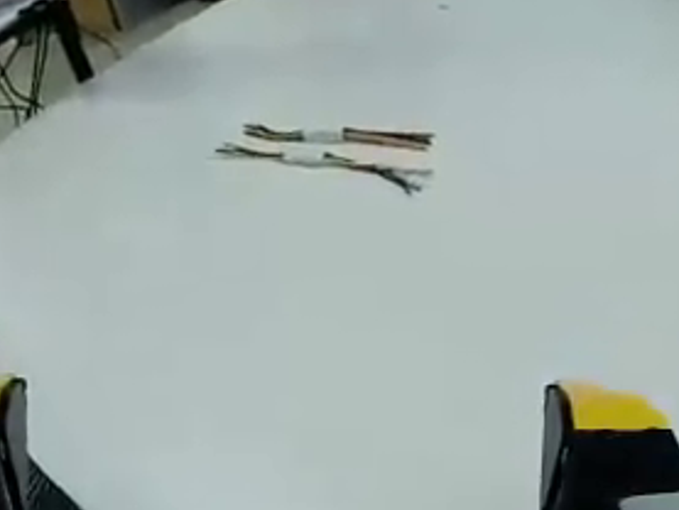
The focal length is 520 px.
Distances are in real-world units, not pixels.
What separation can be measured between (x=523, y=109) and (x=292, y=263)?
0.669 feet

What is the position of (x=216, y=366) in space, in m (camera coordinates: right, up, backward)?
(-0.057, -0.055, -0.239)

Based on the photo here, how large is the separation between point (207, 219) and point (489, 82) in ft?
0.81

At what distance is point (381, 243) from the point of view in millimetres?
281

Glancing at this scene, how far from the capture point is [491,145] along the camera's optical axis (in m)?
0.33

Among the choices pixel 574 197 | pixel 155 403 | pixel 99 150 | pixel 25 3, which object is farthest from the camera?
pixel 25 3

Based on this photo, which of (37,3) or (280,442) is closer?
(280,442)

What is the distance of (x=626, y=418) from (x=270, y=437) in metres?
0.15

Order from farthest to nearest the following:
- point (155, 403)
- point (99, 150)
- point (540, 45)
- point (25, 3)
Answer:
point (25, 3)
point (99, 150)
point (540, 45)
point (155, 403)

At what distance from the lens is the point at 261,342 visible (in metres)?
0.25

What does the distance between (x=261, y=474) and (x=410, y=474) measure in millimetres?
58

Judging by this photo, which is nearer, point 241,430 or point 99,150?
point 241,430

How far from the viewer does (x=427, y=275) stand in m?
0.26

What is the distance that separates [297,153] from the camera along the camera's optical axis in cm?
37.4

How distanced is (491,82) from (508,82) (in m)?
0.01

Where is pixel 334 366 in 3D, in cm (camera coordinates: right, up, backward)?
(-0.1, -5.0, -22.7)

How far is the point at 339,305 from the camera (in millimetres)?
254

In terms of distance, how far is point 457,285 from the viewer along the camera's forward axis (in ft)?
0.81

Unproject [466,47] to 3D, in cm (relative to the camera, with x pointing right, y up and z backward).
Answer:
(12.6, 19.1, -45.4)

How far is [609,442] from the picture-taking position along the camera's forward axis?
8.9cm

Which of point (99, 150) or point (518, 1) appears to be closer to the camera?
point (99, 150)

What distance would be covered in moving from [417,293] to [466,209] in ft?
0.22

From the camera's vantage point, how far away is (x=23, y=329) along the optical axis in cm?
28.3
